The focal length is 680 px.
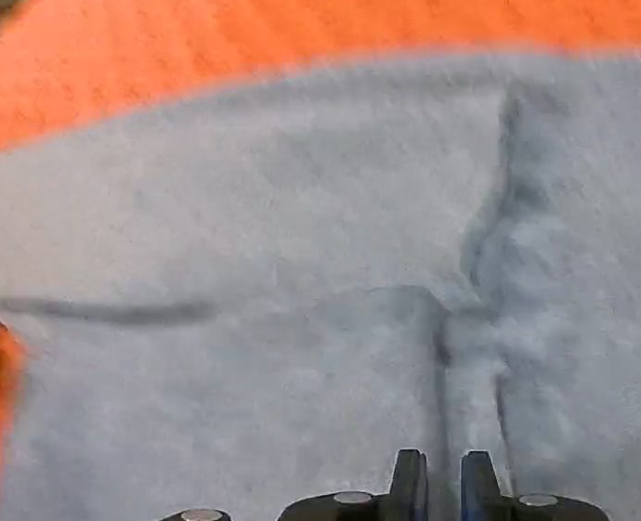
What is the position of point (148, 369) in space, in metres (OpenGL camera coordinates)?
(-0.068, -0.041, -0.264)

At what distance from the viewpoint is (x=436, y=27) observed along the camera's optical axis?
334mm

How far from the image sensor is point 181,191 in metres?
0.325

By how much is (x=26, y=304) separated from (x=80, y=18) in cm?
33.5

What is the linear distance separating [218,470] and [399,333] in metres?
0.072

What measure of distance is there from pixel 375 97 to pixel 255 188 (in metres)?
0.066

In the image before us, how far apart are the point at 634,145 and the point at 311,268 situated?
0.126 m

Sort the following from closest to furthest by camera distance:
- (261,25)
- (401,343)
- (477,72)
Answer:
(401,343)
(477,72)
(261,25)

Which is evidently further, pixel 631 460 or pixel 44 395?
pixel 44 395

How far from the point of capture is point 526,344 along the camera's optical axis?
203mm

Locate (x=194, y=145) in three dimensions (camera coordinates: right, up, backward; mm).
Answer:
(-65, 58, -345)

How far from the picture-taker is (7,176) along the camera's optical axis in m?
0.430

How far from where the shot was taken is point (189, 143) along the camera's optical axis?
0.347m

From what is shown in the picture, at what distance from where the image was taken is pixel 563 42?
29.2cm

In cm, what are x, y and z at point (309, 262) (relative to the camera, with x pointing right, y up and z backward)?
(-0.4, -0.1, -25.6)

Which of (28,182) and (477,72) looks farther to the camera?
(28,182)

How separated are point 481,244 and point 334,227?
5.9 cm

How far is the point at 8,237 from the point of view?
37.3cm

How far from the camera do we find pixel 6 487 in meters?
0.263

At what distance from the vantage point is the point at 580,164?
0.233m

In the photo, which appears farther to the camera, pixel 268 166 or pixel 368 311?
pixel 268 166

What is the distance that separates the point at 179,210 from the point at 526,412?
189mm

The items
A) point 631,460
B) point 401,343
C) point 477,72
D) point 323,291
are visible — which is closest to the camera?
point 631,460
